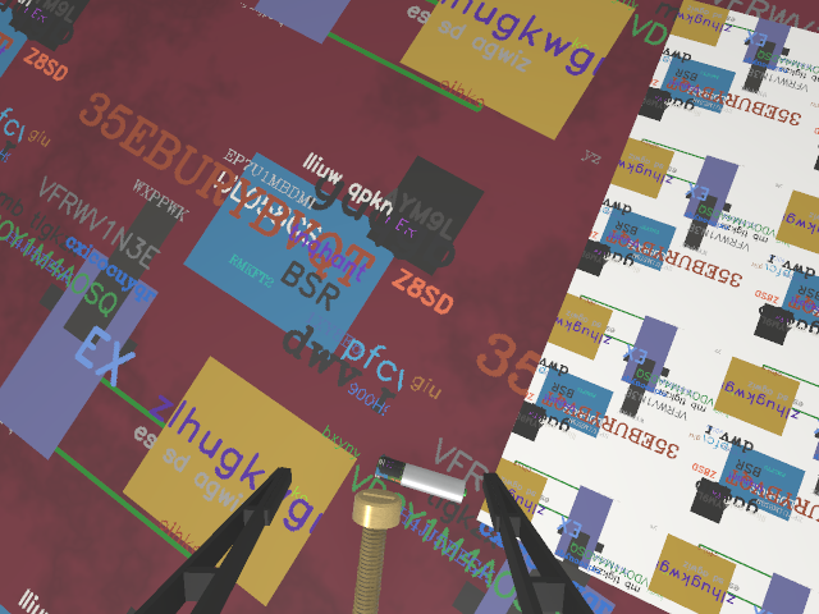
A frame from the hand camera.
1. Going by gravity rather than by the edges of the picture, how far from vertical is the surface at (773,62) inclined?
90 degrees
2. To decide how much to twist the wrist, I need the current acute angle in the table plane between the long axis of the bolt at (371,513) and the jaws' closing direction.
85 degrees
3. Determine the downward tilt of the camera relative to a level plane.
81 degrees
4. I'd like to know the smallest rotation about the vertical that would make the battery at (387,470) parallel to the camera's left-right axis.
15 degrees
